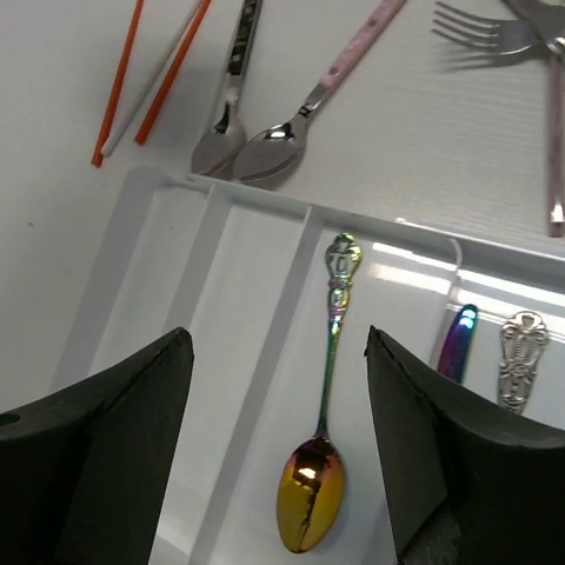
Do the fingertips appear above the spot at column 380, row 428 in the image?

yes

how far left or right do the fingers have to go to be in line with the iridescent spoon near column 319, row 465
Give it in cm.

right: 1.9

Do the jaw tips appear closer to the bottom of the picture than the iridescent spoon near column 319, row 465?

no

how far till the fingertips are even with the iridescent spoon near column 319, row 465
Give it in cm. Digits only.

1.3

